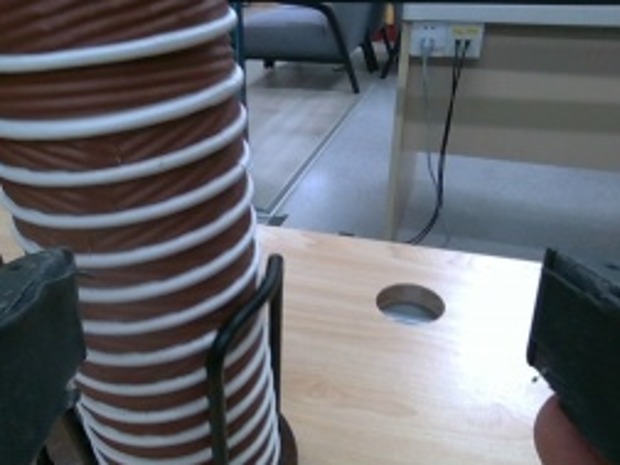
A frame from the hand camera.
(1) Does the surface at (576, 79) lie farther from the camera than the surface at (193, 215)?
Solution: yes
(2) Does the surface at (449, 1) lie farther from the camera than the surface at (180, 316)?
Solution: yes
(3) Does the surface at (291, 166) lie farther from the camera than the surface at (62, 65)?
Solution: yes
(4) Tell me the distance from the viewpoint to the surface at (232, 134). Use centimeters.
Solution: 16.8 cm
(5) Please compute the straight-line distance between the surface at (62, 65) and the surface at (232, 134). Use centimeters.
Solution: 5.4 cm
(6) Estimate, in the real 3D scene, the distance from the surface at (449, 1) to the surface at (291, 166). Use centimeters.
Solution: 131.3 cm
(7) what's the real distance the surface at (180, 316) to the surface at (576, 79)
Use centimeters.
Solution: 142.6 cm
